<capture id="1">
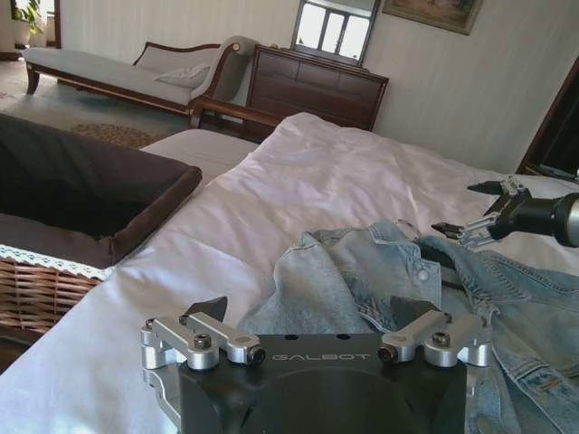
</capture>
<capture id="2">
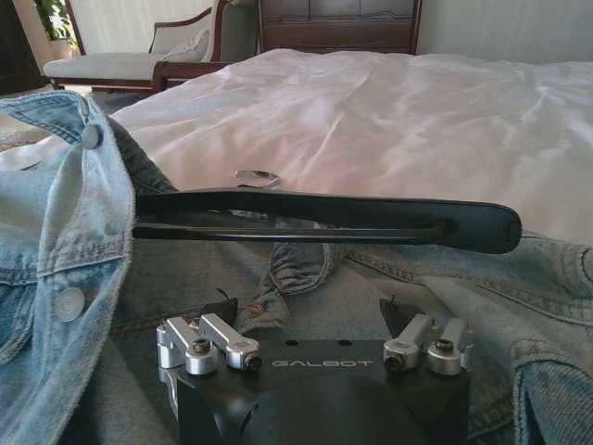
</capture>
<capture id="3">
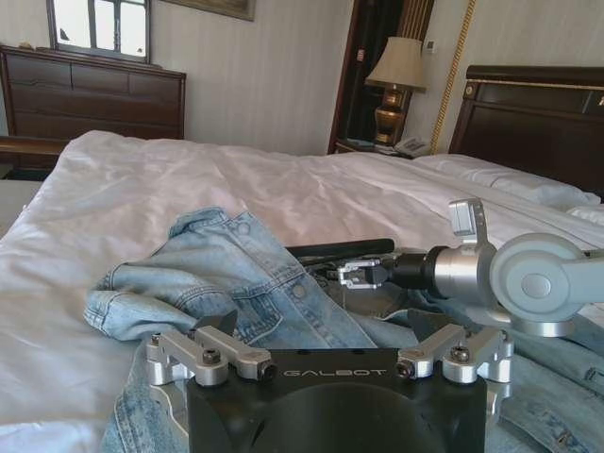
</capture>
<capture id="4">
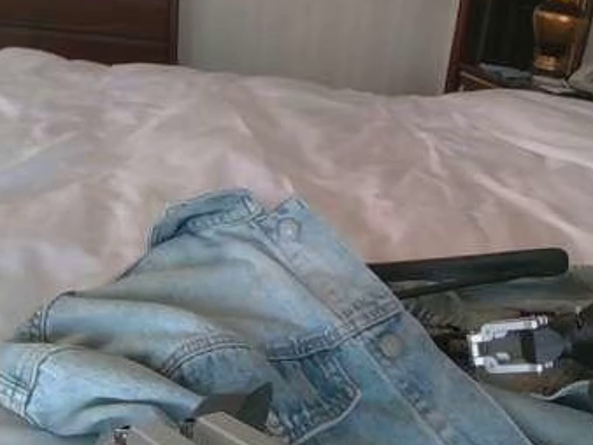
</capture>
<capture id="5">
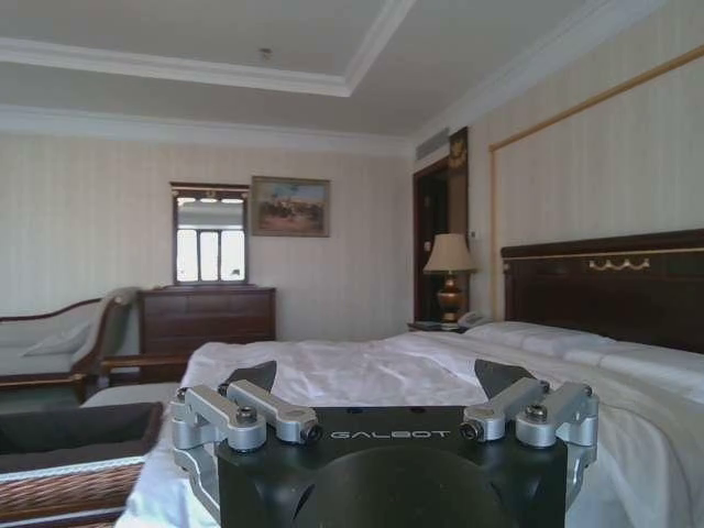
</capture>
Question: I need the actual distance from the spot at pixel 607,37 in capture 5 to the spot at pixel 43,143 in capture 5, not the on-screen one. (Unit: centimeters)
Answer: 410.7

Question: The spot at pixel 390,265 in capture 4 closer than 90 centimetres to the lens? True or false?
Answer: true

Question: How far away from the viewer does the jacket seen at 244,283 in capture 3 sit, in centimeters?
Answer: 49.4

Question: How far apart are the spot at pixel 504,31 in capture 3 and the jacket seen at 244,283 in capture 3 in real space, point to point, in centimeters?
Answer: 221.0

